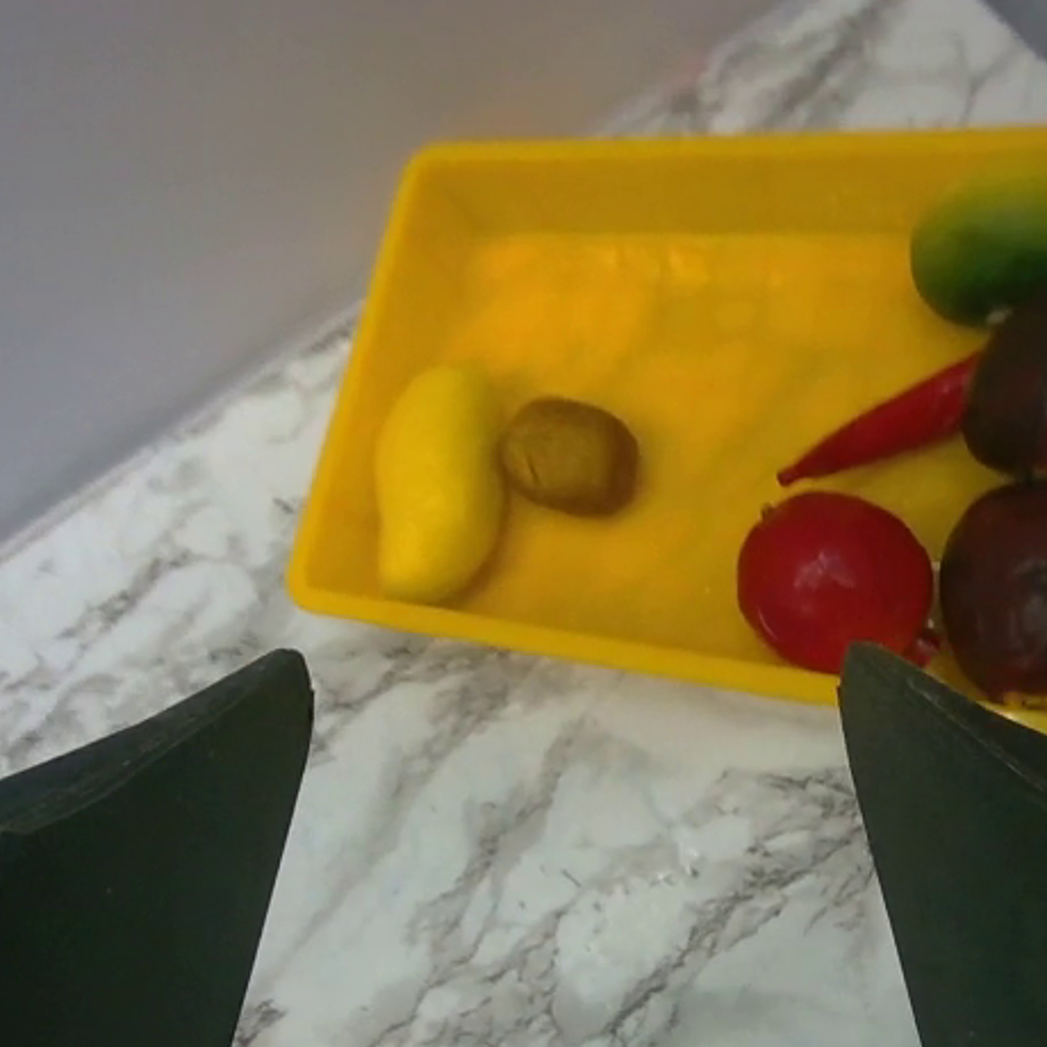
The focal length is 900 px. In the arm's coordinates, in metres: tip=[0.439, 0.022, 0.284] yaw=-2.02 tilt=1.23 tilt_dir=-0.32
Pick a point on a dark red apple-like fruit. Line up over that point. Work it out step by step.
Dark red apple-like fruit: pixel (834, 574)
Where the gripper would land: (794, 787)
Error right in the image ≈ 0.030 m
Error up in the image ≈ 0.069 m
Image right, in the arm's axes = (cos(yaw), sin(yaw)) = (cos(-2.02), sin(-2.02)) = (-0.434, -0.901)
Image up, in the arm's axes = (-sin(yaw), cos(yaw)) = (0.901, -0.434)
Move = error right · image right + error up · image up = 0.030 · (-0.434, -0.901) + 0.069 · (0.901, -0.434) = (0.049, -0.057) m
New position = tip + move = (0.439, 0.022) + (0.049, -0.057) = (0.488, -0.035) m
Length of the move = √(0.049² + (-0.057)²) = 0.075 m
Lined up to begin with (within 0.02 m)? 0.075 ≥ 0.02, so no
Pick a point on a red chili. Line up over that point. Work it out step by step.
Red chili: pixel (925, 415)
Where the gripper would land: (794, 787)
Error right in the image ≈ 0.071 m
Error up in the image ≈ 0.147 m
Image right, in the arm's axes = (cos(yaw), sin(yaw)) = (cos(-2.02), sin(-2.02)) = (-0.434, -0.901)
Image up, in the arm's axes = (-sin(yaw), cos(yaw)) = (0.901, -0.434)
Move = error right · image right + error up · image up = 0.071 · (-0.434, -0.901) + 0.147 · (0.901, -0.434) = (0.102, -0.128) m
New position = tip + move = (0.439, 0.022) + (0.102, -0.128) = (0.541, -0.106) m
Length of the move = √(0.102² + (-0.128)²) = 0.164 m
Lined up to begin with (within 0.02 m)? 0.164 ≥ 0.02, so no
